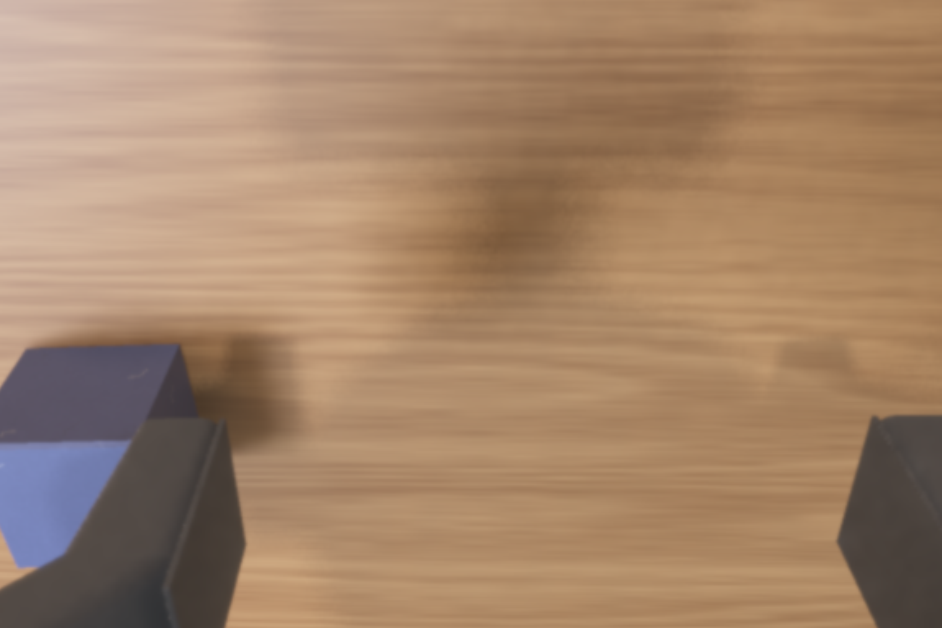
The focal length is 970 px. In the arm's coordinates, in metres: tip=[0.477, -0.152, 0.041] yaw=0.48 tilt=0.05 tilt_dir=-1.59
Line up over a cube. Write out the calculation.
Cube: at (67, 435)
Going straight down, the gripper lands at: (531, 310)
Error right in the image ≈ -0.062 m
Error up in the image ≈ -0.006 m
Image right, in the arm's axes = (cos(yaw), sin(yaw)) = (cos(0.48), sin(0.48)) = (0.887, 0.462)
Image up, in the arm's axes = (-sin(yaw), cos(yaw)) = (-0.462, 0.887)
Move = error right × image right + error up × image up = -0.062 × (0.887, 0.462) + (-0.006) × (-0.462, 0.887) = (-0.052, -0.034) m
Target = tip + move = (0.477, -0.152) + (-0.052, -0.034) = (0.425, -0.186) m
Length of the move = √((-0.052)² + (-0.034)²) = 0.062 m
Lined up to begin with (within 0.02 m)? 0.062 ≥ 0.02, so no
